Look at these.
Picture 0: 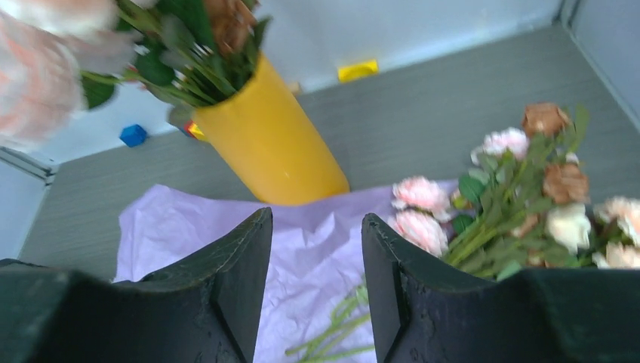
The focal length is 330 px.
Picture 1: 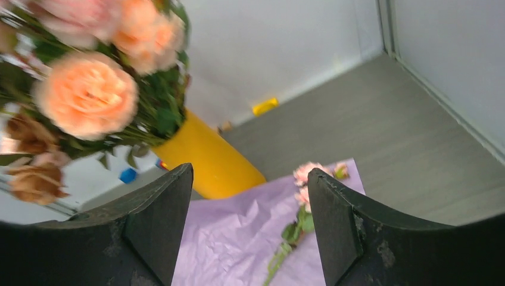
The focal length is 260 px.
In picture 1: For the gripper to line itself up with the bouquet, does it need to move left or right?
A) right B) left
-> B
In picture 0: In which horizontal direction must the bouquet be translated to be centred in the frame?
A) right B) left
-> B
